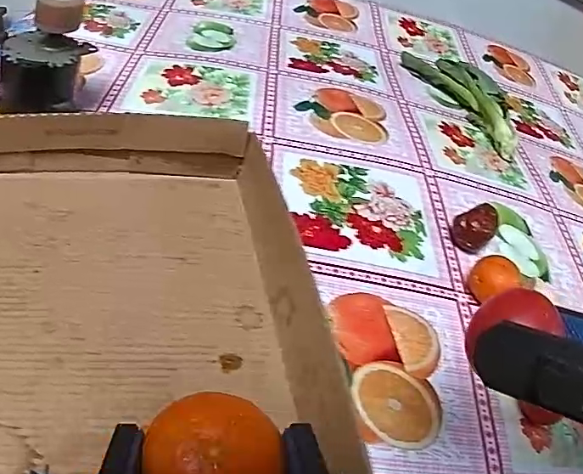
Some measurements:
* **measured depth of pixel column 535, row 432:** 24.0cm
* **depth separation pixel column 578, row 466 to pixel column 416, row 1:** 106.4cm
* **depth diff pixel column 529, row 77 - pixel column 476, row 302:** 32.5cm
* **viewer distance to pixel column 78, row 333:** 21.2cm
